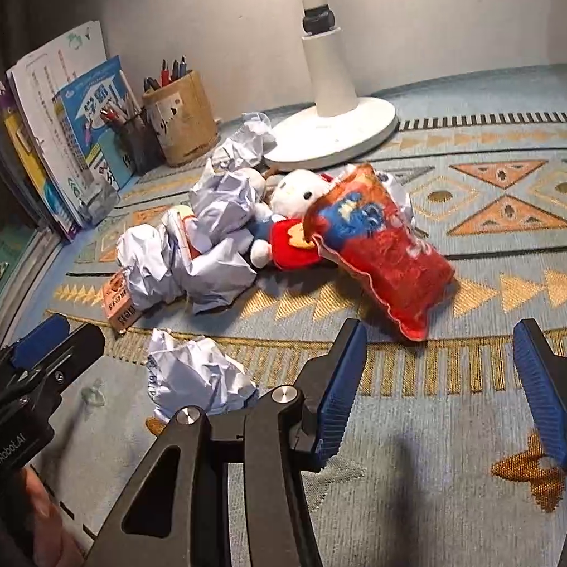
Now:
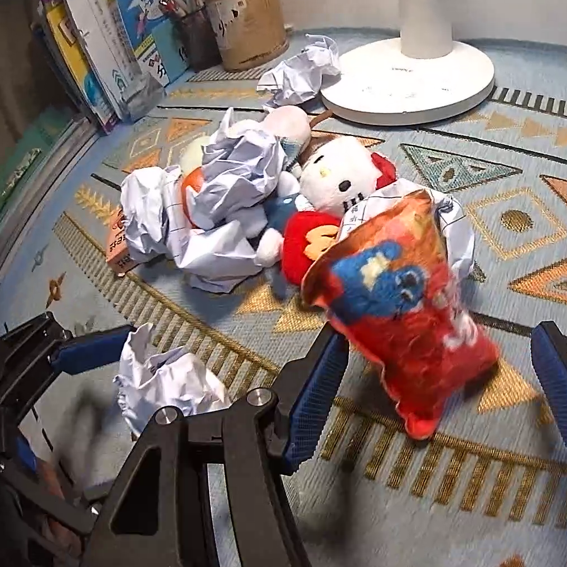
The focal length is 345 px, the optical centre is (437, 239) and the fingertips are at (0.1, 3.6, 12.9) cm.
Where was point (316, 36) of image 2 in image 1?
[250, 114]
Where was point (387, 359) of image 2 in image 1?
[371, 270]
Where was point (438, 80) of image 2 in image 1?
[354, 126]
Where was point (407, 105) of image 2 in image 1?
[335, 147]
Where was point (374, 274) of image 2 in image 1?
[348, 211]
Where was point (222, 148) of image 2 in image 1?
[209, 187]
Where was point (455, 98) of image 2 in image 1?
[370, 134]
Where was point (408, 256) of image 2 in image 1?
[367, 197]
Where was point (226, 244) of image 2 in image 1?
[226, 254]
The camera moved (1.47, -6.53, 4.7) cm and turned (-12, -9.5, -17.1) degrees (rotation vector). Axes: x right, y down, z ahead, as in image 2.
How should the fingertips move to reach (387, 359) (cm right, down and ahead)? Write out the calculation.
Match in image 1: (371, 270)
Lens distortion: small
Corrected for the turn = (371, 270) rotated by (12, 9.5, 17.1) degrees = (433, 186)
Disparity in y = 186 − 359 = -173 px
Pixels from centre = 186 − 239 = -53 px
Depth = (focal length × move down − pixels from centre × move ahead) ÷ disparity = (345 × (-6.53) − (-53) × 4.7) ÷ (-173) = (-2252.85 − (-249.1)) ÷ (-173) = -2003.75 ÷ (-173) = 11.6 cm
Right of the camera ≈ -1.8 cm
Down from the camera ≈ 4.3 cm
Offset = (right, down, depth) − fingertips = (-1.8, 4.3, 11.6) − (0.1, 3.6, 12.9) = (-1.9, 0.7, -1.3) cm
Between the fingers? yes
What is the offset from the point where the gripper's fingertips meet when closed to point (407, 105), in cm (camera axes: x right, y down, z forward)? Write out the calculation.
Match in image 1: (335, 147)
Lens distortion: small
Corrected for the turn = (335, 147) rotated by (12, 9.5, 17.1) degrees = (432, 49)
Disparity in y = 49 − 105 = -56 px
Pixels from centre = 49 − 239 = -190 px
Depth = (focal length × move down − pixels from centre × move ahead) ÷ disparity = (345 × (-6.53) − (-190) × 4.7) ÷ (-56) = (-2252.85 − (-893)) ÷ (-56) = -1359.85 ÷ (-56) = 24.3 cm
Right of the camera ≈ -2.2 cm
Down from the camera ≈ -10.0 cm
Offset = (right, down, depth) − fingertips = (-2.2, -10.0, 24.3) − (0.1, 3.6, 12.9) = (-2.3, -13.6, 11.4) cm
Between the fingers? no
